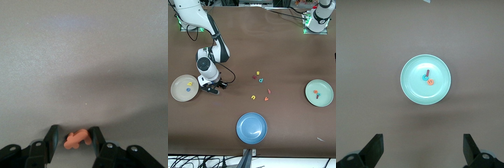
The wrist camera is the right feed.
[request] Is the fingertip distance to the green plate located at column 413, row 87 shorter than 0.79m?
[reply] Yes.
